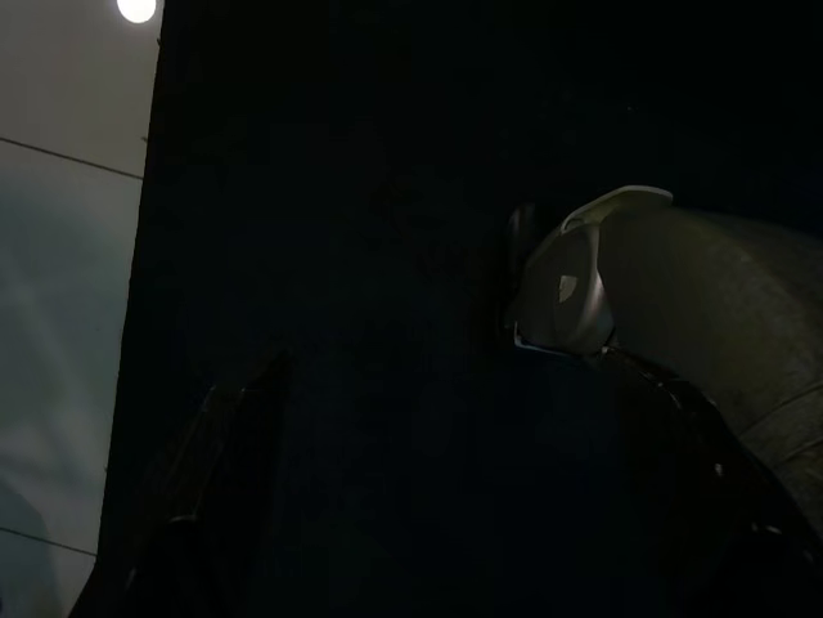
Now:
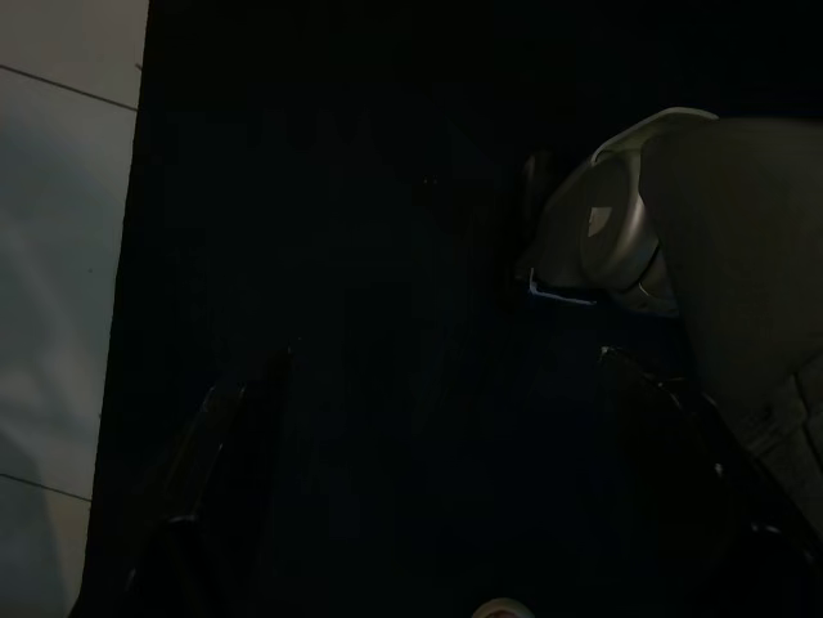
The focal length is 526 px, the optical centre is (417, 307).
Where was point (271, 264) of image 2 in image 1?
[270, 319]
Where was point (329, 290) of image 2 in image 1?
[326, 342]
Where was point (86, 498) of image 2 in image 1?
[92, 553]
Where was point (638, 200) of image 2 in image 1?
[597, 275]
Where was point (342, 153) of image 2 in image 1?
[336, 212]
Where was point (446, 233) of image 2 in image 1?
[437, 285]
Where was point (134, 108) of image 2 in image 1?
[140, 177]
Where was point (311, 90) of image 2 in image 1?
[306, 155]
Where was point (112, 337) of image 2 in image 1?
[117, 393]
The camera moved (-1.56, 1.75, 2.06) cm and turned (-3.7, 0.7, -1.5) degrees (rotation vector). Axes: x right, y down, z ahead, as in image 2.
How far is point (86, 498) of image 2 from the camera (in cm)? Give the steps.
Match in image 1: (92, 553)
Lens distortion: small
Without the rotation = (92, 553) rotated by (3.7, -0.7, 1.5) degrees = (86, 506)
Shift in y = 506 − 498 = 8 px, too small to triangulate
Estimated depth ≈ 74.6 cm
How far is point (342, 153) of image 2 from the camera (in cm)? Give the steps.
Match in image 1: (336, 212)
Lens distortion: small
Without the rotation = (336, 212) rotated by (3.7, -0.7, 1.5) degrees = (331, 174)
Shift in y = 174 − 153 = 21 px
Pixels from centre = 174 − 307 = -133 px
Depth = (focal length × move down − pixels from centre × move ahead) ÷ shift = (526 × 1.75 − (-133) × 2.06) ÷ 21 = (920.5 − (-273.98)) ÷ 21 = 1194.48 ÷ 21 = 56.9 cm
